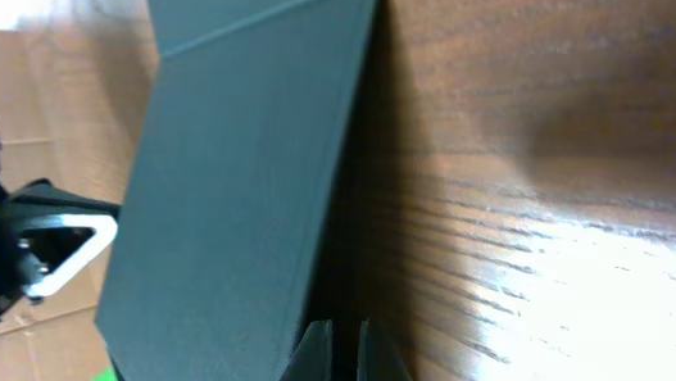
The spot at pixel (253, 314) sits 14.0 cm from the camera.
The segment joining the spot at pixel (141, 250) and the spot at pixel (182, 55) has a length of 11.5 cm.
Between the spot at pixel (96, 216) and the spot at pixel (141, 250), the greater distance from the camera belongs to the spot at pixel (96, 216).
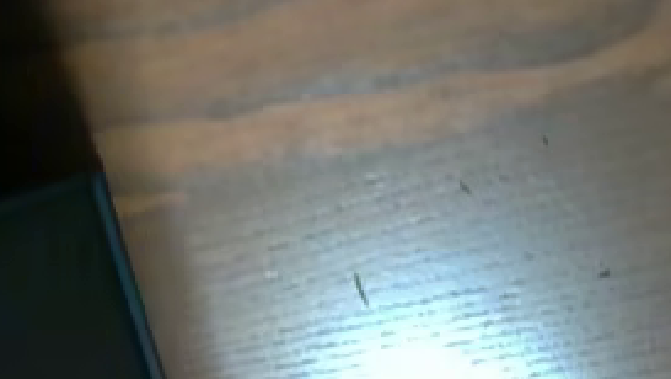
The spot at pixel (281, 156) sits 23.7 cm from the camera.
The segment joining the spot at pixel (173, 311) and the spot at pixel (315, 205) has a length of 5.8 cm.
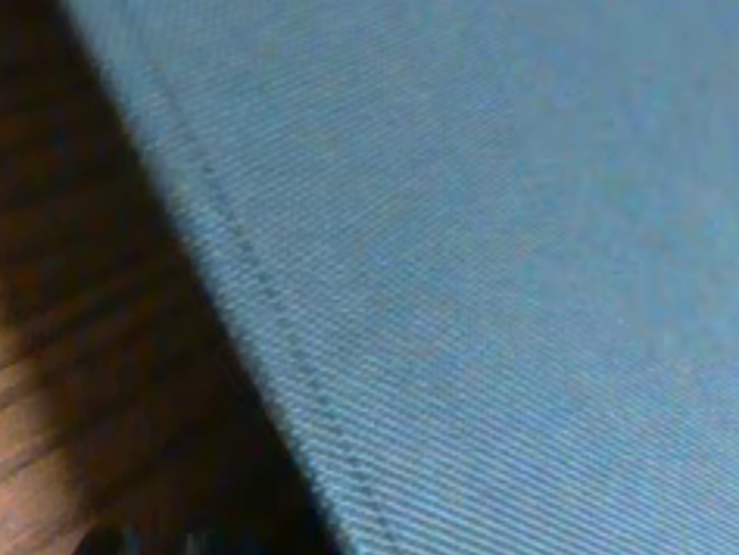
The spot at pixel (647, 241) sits 14.1 cm from the camera.
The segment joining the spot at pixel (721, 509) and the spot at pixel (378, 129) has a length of 6.8 cm.
